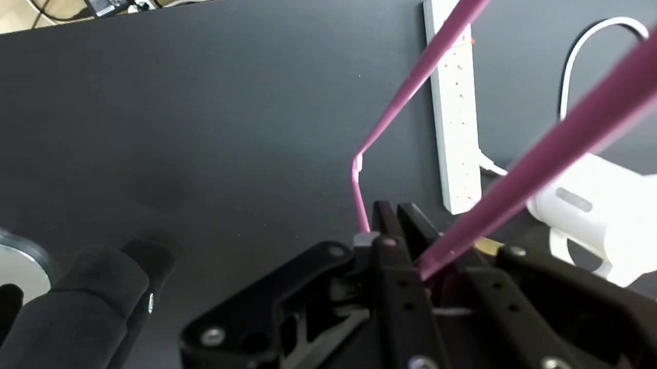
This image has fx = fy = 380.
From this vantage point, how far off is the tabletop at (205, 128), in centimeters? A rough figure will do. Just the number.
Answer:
56
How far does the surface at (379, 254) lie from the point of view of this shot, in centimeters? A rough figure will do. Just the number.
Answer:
12
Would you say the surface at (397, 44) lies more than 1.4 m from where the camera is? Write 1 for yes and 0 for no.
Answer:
0
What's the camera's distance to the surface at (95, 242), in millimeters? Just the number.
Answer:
607
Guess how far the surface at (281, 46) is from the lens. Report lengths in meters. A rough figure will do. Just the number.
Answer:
0.53
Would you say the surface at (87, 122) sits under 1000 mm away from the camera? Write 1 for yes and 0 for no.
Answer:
1
